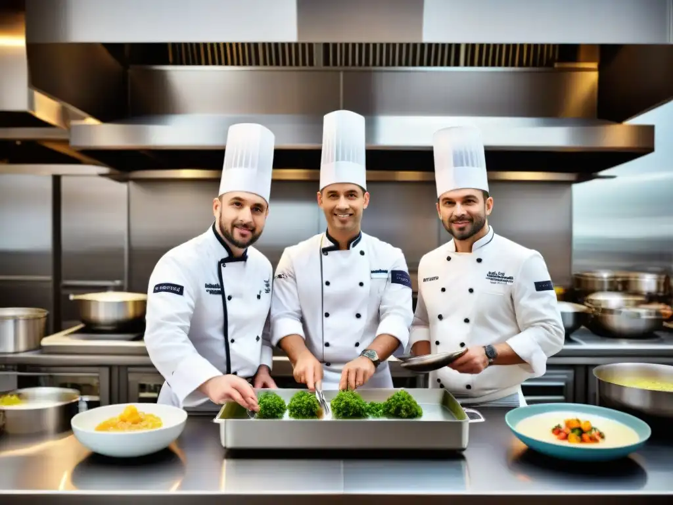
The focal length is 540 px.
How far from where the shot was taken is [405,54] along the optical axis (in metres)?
3.76

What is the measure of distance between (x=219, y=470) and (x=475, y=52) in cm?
333

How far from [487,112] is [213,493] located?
327cm

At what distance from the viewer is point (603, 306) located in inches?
136

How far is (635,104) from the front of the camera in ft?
9.93

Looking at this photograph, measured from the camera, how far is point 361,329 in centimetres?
232

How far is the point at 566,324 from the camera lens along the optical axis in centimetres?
314

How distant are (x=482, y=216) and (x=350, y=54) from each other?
6.64 feet

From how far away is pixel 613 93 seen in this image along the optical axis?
342 centimetres

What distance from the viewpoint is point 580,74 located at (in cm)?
376

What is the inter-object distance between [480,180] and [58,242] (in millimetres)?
3240

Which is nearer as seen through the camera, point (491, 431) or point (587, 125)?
point (491, 431)

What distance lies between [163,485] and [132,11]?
1.80m

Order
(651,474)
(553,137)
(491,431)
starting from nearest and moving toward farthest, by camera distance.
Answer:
(651,474) < (491,431) < (553,137)

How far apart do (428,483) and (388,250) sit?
1.25m

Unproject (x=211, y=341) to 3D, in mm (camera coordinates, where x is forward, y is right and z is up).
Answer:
(2111, -487, -348)

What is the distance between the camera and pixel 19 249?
4.02m

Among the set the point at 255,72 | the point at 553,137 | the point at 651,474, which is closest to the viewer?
the point at 651,474

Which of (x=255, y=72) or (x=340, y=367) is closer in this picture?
(x=340, y=367)

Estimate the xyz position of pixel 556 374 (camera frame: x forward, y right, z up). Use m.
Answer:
(3.08, 1.26, -0.70)

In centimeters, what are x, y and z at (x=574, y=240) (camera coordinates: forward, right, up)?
(400, 176, 9)

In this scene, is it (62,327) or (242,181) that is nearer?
(242,181)

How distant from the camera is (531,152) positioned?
3314 mm
